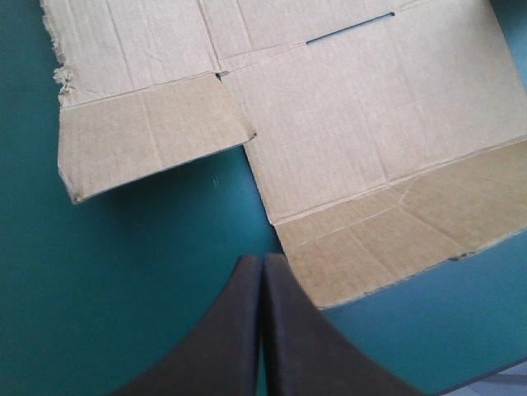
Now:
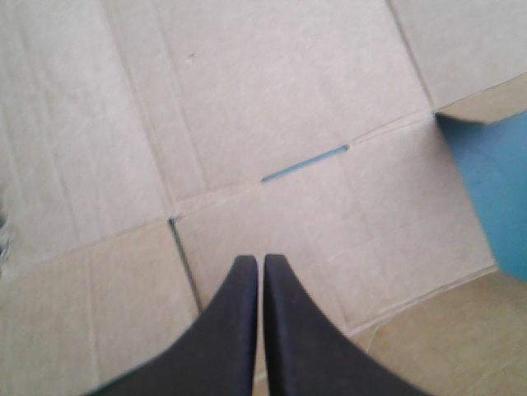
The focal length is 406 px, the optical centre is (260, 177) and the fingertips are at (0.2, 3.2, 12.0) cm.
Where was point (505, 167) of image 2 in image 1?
out of view
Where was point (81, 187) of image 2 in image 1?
[134, 36]
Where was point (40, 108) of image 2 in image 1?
out of view
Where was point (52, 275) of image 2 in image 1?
[110, 105]
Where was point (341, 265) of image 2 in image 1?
[383, 122]
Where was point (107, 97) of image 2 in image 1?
out of view
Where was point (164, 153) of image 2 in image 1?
[210, 14]
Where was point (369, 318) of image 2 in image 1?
[408, 173]
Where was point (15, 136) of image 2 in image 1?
out of view
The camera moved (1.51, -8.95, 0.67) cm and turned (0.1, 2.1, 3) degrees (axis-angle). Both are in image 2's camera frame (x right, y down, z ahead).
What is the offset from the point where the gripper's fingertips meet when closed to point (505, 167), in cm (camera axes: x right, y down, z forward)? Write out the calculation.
Match in image 1: out of view, so can't triangulate
Depth by eye ≈ 25.6 cm
Right of the camera ≈ 15.2 cm
Down from the camera ≈ -0.6 cm
Offset = (right, down, depth) − fingertips = (15.2, -0.6, 25.6) − (0.2, 3.2, 12.0) = (15.0, -3.8, 13.6) cm
Between the fingers? no
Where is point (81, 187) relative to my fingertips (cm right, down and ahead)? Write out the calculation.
Match in image 1: (134, 36)
Lens distortion: small
With the camera's turn undone = (134, 36) rotated by (-0.1, -2.1, -3) degrees = (110, 42)
Parallax in y = 42 − 187 = -145 px
Pixels from centre = 42 − 177 = -135 px
Depth = (focal length × move down − pixels from centre × move ahead) / parallax = (406 × (-8.95) − (-135) × 0.67) / (-145) = (-3633.7 − (-90.45)) / (-145) = -3543.25 / (-145) = 24.4 cm
Right of the camera ≈ -10.6 cm
Down from the camera ≈ 0.6 cm
Offset = (right, down, depth) − fingertips = (-10.6, 0.6, 24.4) − (0.2, 3.2, 12.0) = (-10.8, -2.6, 12.4) cm
Between the fingers? no
